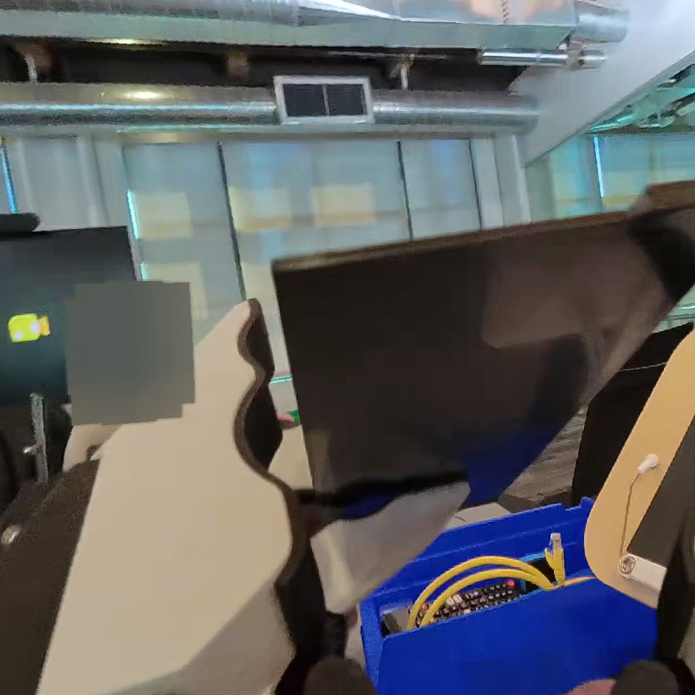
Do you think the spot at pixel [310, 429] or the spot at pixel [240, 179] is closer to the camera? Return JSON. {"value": "spot at pixel [310, 429]"}
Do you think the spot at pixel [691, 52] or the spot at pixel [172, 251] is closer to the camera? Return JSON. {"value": "spot at pixel [691, 52]"}
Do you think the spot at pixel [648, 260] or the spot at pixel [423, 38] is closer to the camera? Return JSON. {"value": "spot at pixel [648, 260]"}
